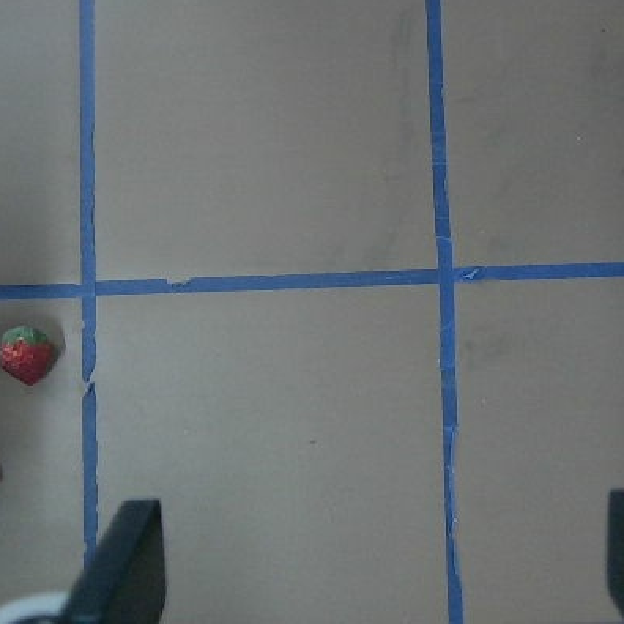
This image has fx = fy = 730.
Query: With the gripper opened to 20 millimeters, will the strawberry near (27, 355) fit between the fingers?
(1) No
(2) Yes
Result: (1)
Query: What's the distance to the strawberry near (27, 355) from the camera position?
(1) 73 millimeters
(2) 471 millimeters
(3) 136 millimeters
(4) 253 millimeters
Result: (2)
